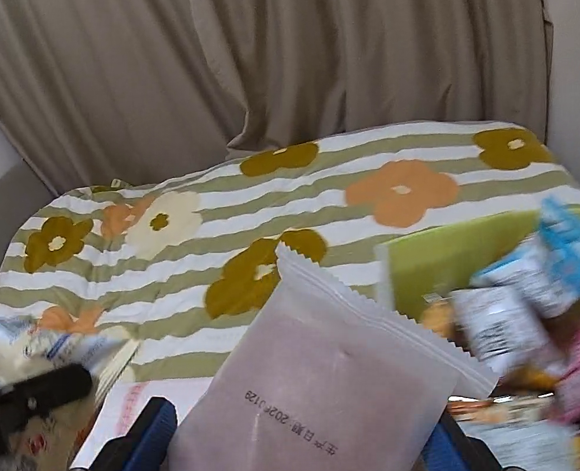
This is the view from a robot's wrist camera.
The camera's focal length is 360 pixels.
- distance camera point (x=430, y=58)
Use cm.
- about 111.6 cm
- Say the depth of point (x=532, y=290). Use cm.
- about 25.7 cm
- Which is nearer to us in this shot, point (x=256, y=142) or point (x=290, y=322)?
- point (x=290, y=322)
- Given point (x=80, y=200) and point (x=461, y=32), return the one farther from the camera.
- point (x=80, y=200)
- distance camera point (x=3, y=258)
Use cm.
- about 108.1 cm
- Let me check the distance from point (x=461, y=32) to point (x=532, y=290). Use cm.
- about 114.0 cm
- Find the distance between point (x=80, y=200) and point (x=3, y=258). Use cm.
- about 40.0 cm
